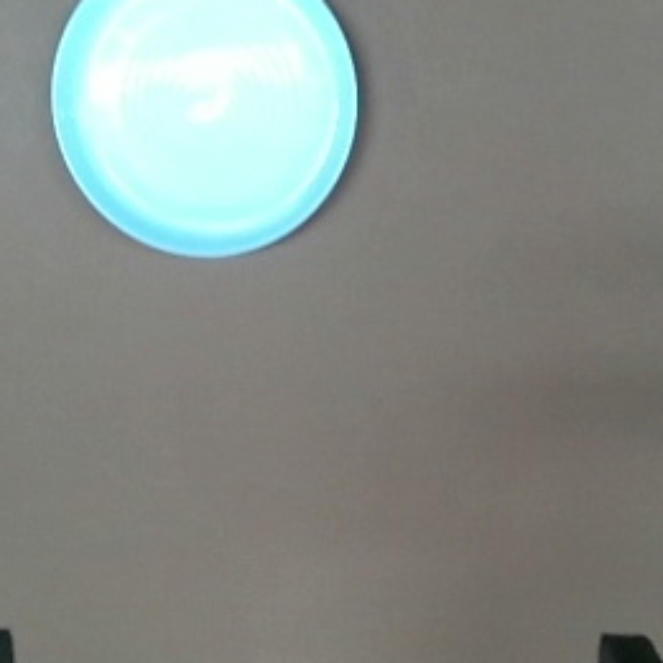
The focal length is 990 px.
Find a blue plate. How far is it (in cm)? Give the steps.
Pixel: (202, 65)
Edge pixels: (54, 98), (355, 98)
Size in pixels = 355 - 54 = 301 px
Actual size ≈ 18.2 cm
Depth = focal length * actual size / size in pixels = 990 * 18.2 / 301 = 59.9 cm
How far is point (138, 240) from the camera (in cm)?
62.5
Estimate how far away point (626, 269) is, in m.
0.615
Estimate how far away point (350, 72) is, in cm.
58.6
